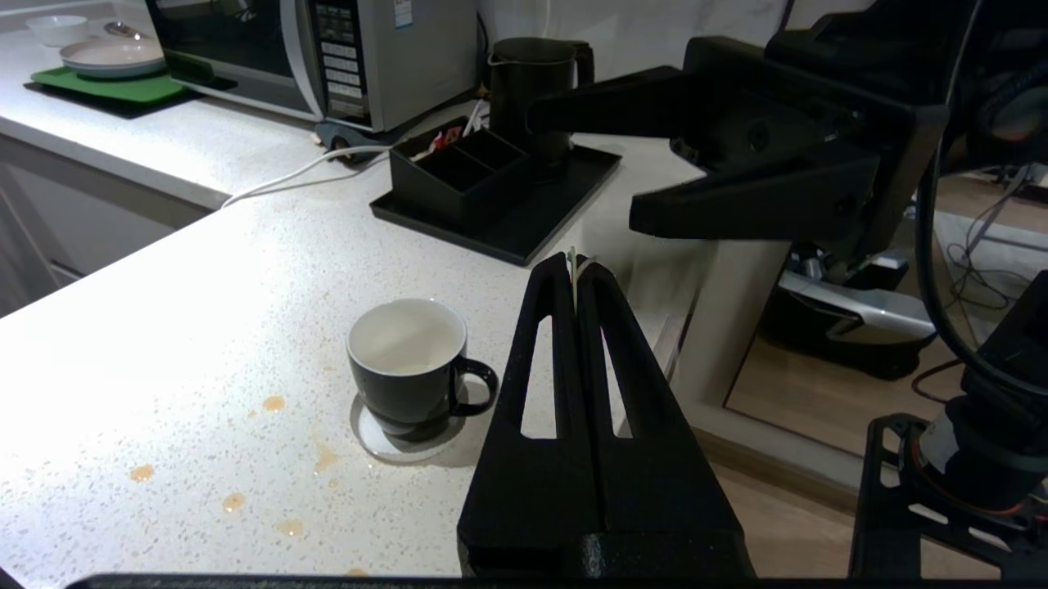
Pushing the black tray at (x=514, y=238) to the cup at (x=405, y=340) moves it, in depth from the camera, closer
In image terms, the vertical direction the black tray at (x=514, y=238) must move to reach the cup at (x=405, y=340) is down.
